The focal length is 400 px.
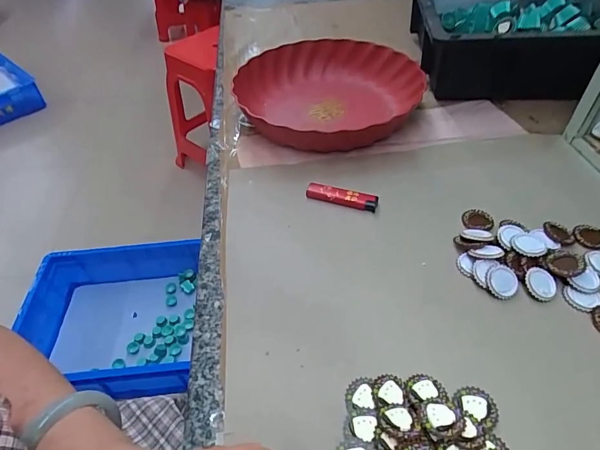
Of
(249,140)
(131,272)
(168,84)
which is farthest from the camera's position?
(168,84)

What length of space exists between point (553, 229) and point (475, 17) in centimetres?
45.2

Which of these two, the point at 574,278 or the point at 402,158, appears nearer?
the point at 574,278

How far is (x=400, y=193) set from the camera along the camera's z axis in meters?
0.43

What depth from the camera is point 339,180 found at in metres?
0.45

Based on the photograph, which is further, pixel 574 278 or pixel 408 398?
pixel 574 278

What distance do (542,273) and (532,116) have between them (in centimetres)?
29.3

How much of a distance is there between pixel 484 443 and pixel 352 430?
3.21 inches

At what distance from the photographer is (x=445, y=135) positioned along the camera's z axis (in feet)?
1.68

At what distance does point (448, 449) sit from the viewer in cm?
24.4

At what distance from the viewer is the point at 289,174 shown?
0.46m

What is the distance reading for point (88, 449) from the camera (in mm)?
210

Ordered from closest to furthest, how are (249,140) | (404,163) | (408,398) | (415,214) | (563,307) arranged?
1. (408,398)
2. (563,307)
3. (415,214)
4. (404,163)
5. (249,140)

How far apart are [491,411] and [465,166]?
0.897 feet

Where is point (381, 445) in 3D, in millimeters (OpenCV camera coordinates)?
(51, 137, 247)

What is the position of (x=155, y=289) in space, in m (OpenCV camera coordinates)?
(-0.465, 0.208, 1.274)

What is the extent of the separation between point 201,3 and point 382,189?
258.9cm

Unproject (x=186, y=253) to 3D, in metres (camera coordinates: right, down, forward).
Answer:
(-0.349, 0.088, 1.218)

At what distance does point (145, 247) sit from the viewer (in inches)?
47.91

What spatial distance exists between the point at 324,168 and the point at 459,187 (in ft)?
0.49

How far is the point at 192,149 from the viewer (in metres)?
1.72

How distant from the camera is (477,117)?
0.55 m

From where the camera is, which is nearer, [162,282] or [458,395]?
[458,395]
